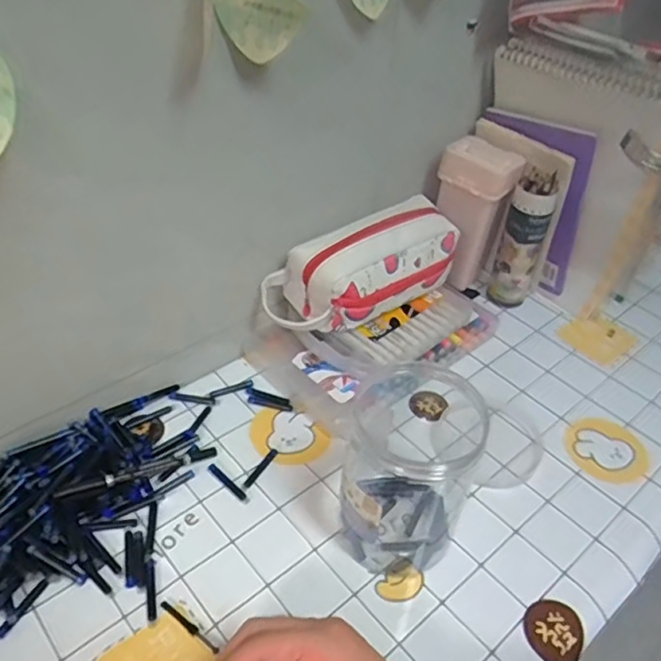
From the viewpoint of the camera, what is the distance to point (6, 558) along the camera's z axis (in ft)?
1.535

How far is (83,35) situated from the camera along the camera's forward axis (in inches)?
16.04

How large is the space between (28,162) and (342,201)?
32.7 cm

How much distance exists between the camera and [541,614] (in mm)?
486

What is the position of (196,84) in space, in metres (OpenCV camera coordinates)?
(-0.105, -0.191, 0.478)

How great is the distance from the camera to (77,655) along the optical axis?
44.1cm

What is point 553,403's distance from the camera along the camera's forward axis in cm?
66.8

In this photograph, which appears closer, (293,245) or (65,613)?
(65,613)

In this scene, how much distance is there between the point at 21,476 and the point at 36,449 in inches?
1.08

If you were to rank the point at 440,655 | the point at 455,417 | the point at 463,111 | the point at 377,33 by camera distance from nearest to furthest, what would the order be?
1. the point at 440,655
2. the point at 377,33
3. the point at 455,417
4. the point at 463,111

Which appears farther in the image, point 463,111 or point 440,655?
point 463,111

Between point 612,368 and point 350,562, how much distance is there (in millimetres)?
410

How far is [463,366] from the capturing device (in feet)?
2.284

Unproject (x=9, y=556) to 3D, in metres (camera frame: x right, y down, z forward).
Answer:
(-0.246, 0.173, 0.469)

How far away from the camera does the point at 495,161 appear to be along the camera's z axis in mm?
695

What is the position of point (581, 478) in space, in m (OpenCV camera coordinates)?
(0.245, 0.144, 0.598)

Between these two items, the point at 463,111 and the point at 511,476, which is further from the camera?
the point at 463,111

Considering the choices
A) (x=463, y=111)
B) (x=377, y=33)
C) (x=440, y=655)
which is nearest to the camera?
(x=440, y=655)

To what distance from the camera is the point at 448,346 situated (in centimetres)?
69.1

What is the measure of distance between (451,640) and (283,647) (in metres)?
0.160

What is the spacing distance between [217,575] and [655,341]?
1.940 feet

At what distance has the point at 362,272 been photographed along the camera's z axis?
610 mm

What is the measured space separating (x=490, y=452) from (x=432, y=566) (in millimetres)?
141
